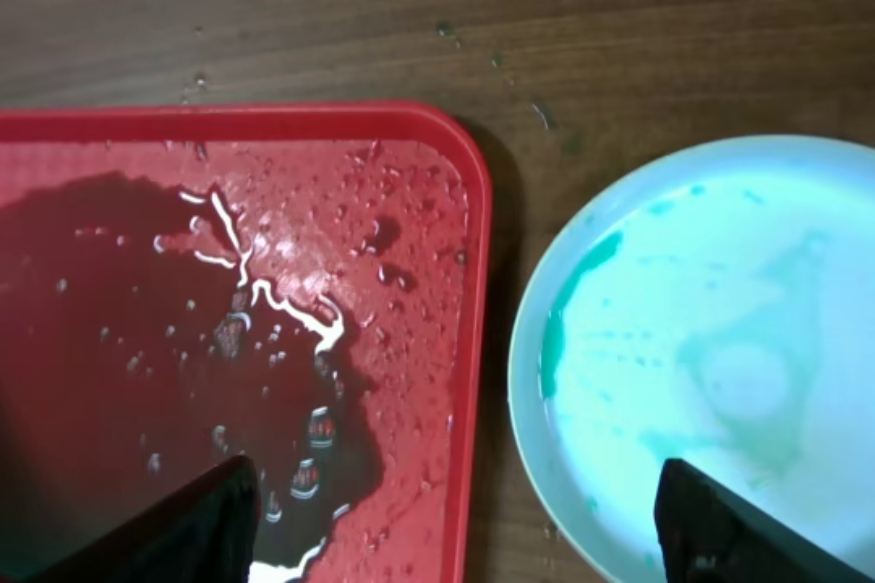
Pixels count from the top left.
To be in line with the plate located at (747, 331), the fingertips should slide 117 mm right.
The distance from the camera to the plate located at (747, 331) is 212 mm.
